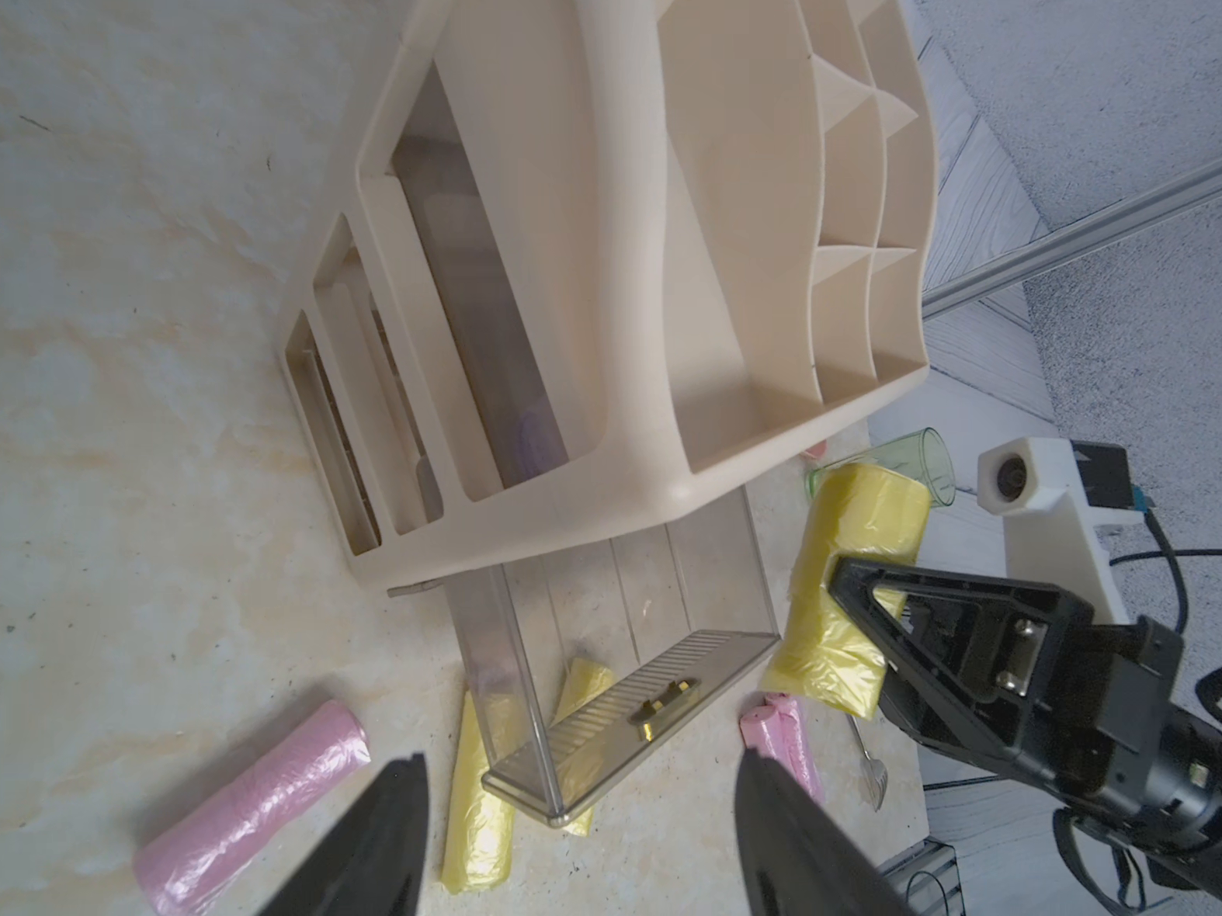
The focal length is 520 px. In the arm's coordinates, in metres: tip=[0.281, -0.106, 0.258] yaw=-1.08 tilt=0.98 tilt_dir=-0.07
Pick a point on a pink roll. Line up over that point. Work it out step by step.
Pink roll: pixel (190, 862)
Spot straight below the gripper: (286, 696)
Offset right in the picture ≈ -0.033 m
Offset up in the picture ≈ -0.060 m
Picture right, in the arm's axes = (cos(yaw), sin(yaw)) = (cos(-1.08), sin(-1.08)) = (0.471, -0.882)
Picture up, in the arm's axes = (-sin(yaw), cos(yaw)) = (0.882, 0.471)
Move = offset right × picture right + offset up × picture up = -0.033 × (0.471, -0.882) + (-0.060) × (0.882, 0.471) = (-0.068, 0.001) m
Goal = tip + move = (0.281, -0.106) + (-0.068, 0.001) = (0.213, -0.105) m
Distance to move = √((-0.068)² + 0.001²) = 0.068 m
Lined up before moving (within 0.02 m)? 0.068 ≥ 0.02, so no
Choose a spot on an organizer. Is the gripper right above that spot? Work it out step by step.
Organizer: pixel (605, 300)
Spot straight below the gripper: (286, 696)
Offset right in the picture ≈ 0.001 m
Offset up in the picture ≈ 0.088 m
Picture right, in the arm's axes = (cos(yaw), sin(yaw)) = (cos(-1.08), sin(-1.08)) = (0.471, -0.882)
Picture up, in the arm's axes = (-sin(yaw), cos(yaw)) = (0.882, 0.471)
Move = offset right × picture right + offset up × picture up = 0.001 × (0.471, -0.882) + 0.088 × (0.882, 0.471) = (0.078, 0.041) m
Goal = tip + move = (0.281, -0.106) + (0.078, 0.041) = (0.359, -0.065) m
Distance to move = √(0.078² + 0.041²) = 0.088 m
Lined up (within 0.02 m)? 0.088 ≥ 0.02, so no
